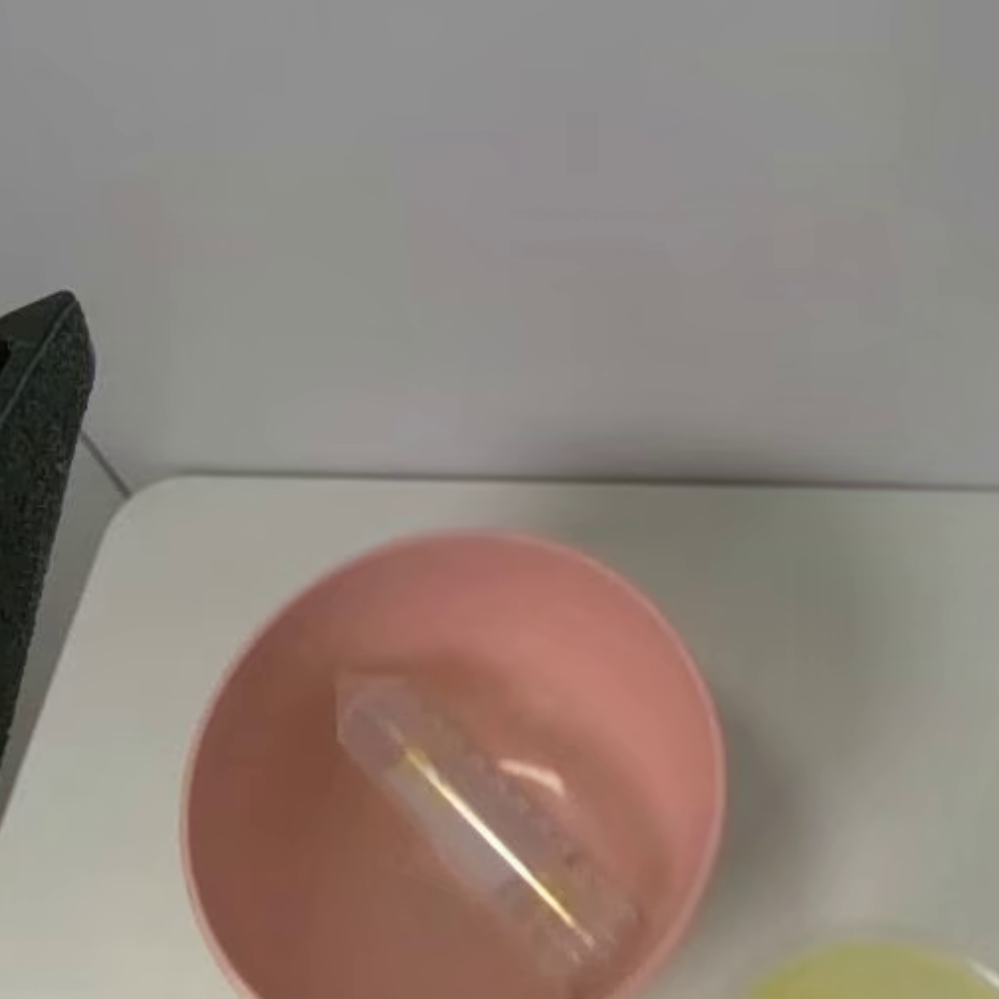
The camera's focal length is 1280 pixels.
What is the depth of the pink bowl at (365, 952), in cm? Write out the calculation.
Physical size ~ 14.9 cm
Opposite edges: (185, 793), (724, 793)
Apparent size = 724 - 185 = 539 px
Distance = focal length * physical size / apparent size = 1280 * 14.9 / 539 = 35.4 cm
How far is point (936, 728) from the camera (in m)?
0.41
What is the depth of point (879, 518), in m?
0.46
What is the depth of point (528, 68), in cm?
32.2
